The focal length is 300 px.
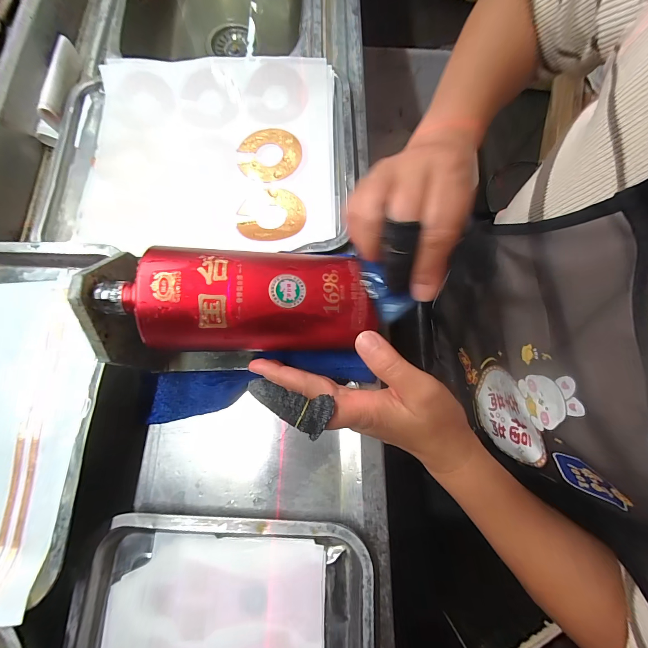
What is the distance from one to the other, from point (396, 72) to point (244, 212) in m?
1.083

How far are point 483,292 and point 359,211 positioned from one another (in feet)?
0.492

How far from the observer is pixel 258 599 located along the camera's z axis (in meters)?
0.266

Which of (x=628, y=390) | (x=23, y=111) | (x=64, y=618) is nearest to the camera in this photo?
(x=628, y=390)

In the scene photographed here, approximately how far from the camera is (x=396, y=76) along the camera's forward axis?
1.072m

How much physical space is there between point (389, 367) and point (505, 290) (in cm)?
12.4

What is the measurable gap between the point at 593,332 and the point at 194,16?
913mm

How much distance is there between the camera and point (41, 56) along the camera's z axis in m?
0.435

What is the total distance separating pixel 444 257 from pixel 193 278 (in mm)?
165

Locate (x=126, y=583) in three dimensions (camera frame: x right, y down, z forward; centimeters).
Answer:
(-17.9, 23.4, 27.0)

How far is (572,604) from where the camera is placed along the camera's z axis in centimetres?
22.1

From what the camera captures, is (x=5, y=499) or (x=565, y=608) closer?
(x=565, y=608)

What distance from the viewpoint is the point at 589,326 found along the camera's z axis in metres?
0.182

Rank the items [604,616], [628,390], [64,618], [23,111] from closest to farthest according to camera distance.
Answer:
[628,390] → [604,616] → [64,618] → [23,111]

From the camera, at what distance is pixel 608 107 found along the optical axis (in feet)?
0.577

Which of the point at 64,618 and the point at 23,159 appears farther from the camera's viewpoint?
the point at 23,159

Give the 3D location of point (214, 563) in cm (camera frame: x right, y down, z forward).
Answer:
(-10.0, 22.0, 27.5)

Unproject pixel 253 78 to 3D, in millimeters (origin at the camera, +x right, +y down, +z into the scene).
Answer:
(-96, -336, 410)

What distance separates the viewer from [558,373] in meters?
0.204

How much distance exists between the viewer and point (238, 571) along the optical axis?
27.3 cm

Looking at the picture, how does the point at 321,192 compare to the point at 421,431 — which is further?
the point at 321,192

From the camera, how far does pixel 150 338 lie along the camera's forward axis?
21.3cm

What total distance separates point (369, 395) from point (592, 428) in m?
0.138
